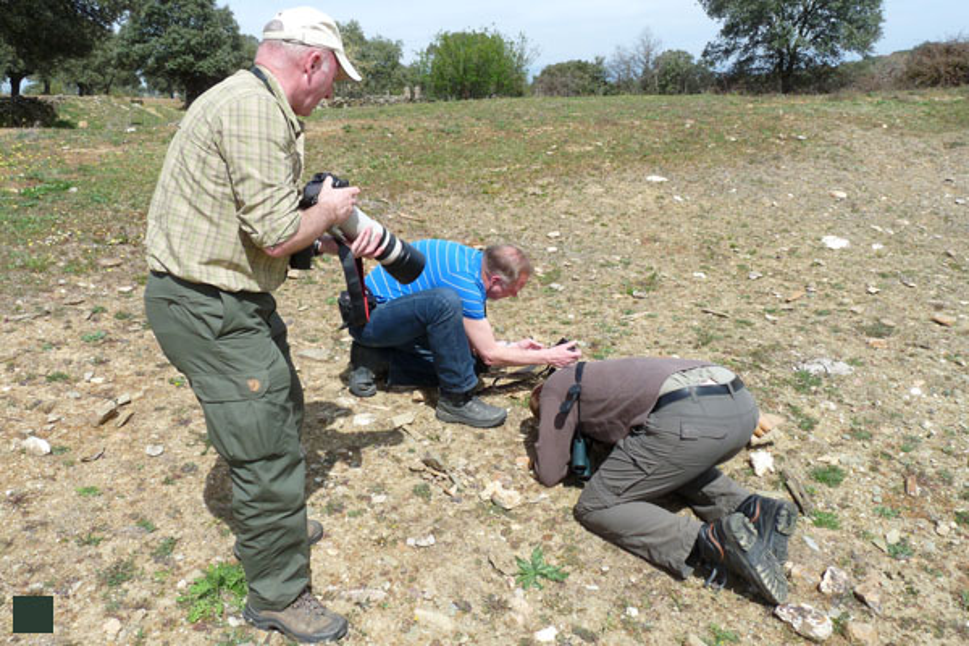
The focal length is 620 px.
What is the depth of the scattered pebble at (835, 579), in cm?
260.9
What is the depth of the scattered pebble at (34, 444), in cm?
324.2
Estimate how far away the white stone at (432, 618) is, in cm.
241.0
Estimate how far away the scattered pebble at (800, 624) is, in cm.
242.2
